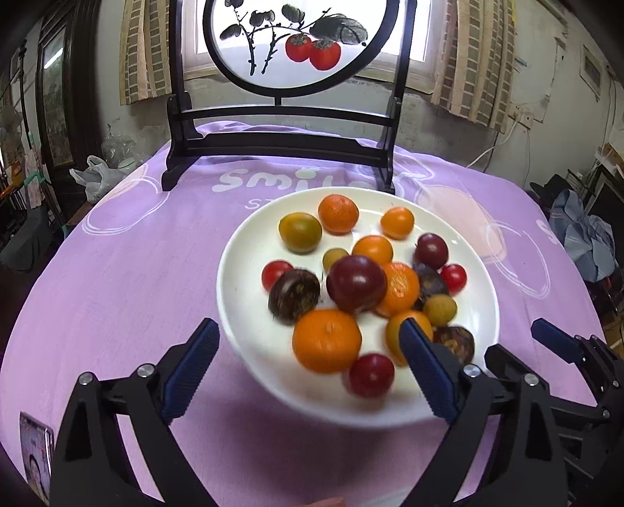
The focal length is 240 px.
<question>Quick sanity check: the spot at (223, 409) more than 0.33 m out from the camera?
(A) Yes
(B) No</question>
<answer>(B)</answer>
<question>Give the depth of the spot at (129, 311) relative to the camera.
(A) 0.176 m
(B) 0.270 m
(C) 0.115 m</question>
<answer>(A)</answer>
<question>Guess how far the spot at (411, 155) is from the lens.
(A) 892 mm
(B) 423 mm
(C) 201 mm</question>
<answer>(B)</answer>
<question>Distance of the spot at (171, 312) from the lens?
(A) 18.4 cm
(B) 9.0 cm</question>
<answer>(A)</answer>
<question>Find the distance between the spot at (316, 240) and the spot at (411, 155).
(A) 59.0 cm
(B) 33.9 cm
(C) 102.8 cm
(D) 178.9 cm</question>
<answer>(B)</answer>
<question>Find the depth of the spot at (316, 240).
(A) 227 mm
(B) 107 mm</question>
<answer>(A)</answer>
